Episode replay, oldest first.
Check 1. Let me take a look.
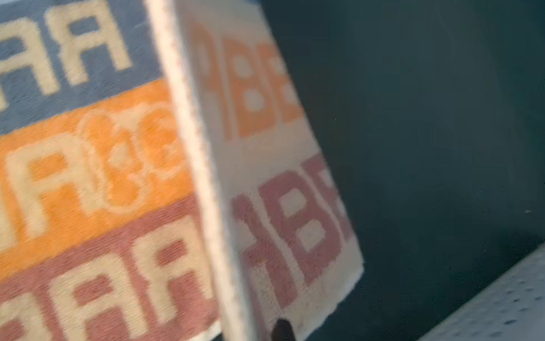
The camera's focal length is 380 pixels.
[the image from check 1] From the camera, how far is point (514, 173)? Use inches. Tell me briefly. Approximately 11.0 inches.
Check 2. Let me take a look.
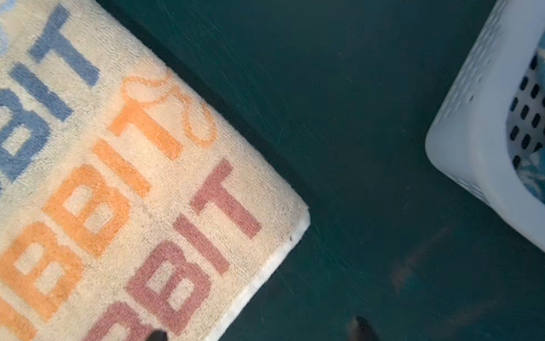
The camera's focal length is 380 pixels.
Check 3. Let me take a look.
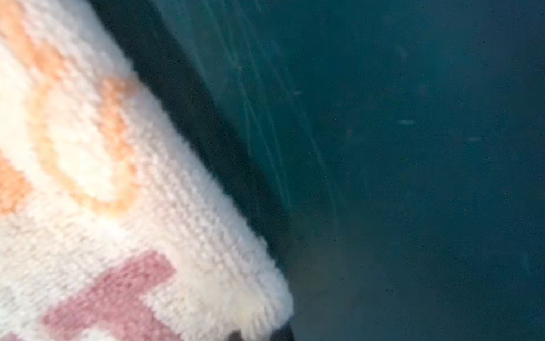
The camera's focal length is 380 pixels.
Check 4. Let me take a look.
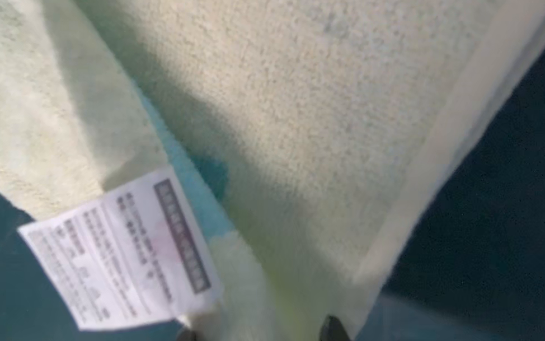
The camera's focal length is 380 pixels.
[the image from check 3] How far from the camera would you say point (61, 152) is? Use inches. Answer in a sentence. Point (61, 152) sits about 2.6 inches away.
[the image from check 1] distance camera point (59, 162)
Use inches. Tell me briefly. Estimated at 7.2 inches.
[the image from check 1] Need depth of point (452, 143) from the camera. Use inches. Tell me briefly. 10.5 inches from the camera.
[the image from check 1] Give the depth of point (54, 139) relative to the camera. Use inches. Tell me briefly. Approximately 7.2 inches.
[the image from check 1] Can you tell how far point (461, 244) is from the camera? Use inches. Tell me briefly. Maybe 10.2 inches.
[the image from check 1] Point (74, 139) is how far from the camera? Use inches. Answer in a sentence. Its depth is about 7.4 inches.
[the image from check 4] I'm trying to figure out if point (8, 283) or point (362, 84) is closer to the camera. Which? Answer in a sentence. Point (362, 84) is the nearer one.
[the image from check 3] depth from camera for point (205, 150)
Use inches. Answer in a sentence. The depth is 3.0 inches.
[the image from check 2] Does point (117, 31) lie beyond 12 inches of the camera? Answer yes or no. no
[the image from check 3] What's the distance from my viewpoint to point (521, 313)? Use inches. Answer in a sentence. I'd say 4.1 inches.
